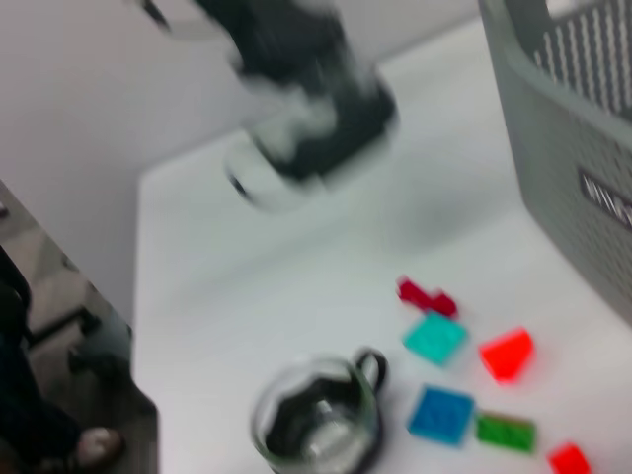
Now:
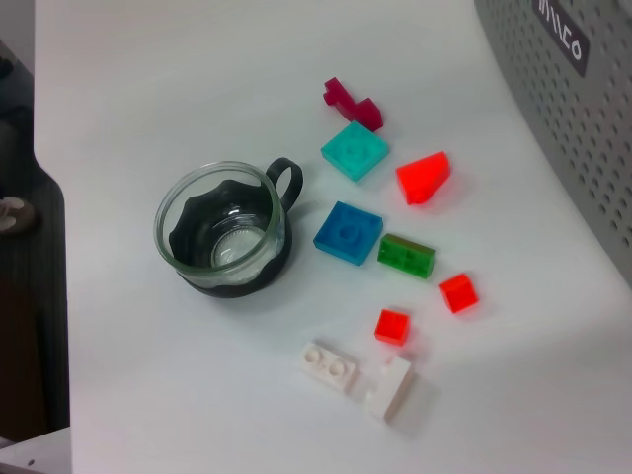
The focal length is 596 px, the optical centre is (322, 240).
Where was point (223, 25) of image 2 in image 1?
[299, 245]
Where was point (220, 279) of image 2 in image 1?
[313, 472]
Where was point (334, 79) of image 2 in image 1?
[404, 276]
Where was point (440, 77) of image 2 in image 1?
[504, 264]
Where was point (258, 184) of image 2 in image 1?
[345, 373]
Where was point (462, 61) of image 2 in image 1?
[522, 248]
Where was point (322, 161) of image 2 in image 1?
[403, 350]
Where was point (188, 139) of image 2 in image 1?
[273, 344]
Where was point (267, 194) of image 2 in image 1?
[355, 382]
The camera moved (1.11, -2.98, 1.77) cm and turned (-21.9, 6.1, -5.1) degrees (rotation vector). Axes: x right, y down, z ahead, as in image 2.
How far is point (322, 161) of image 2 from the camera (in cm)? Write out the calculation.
Same point in image 1: (403, 350)
Lens distortion: small
Without the rotation = (403, 350) rotated by (21.9, -6.1, 5.1) degrees = (339, 123)
Shift in y = 123 − 161 = -38 px
Pixels from centre = 123 − 240 = -117 px
Depth = (focal length × move down − pixels from centre × move ahead) ÷ shift = (596 × (-2.98) − (-117) × 1.77) ÷ (-38) = (-1776.08 − (-207.09)) ÷ (-38) = -1568.99 ÷ (-38) = 41.3 cm
